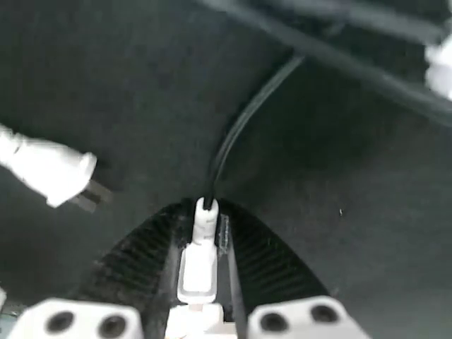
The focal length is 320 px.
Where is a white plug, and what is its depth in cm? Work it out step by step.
Position in the image: (52, 169)
Edge pixels: (44, 195), (60, 144)
Size in pixels = sqrt((60 - 44)^2 + (195 - 144)^2) = 53 px
Actual size: about 2.1 cm
Distance from the camera = focal length * actual size / size in pixels = 320 * 2.1 / 53 = 12.7 cm
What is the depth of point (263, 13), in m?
0.087
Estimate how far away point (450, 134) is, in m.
0.117
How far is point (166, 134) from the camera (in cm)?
12.3
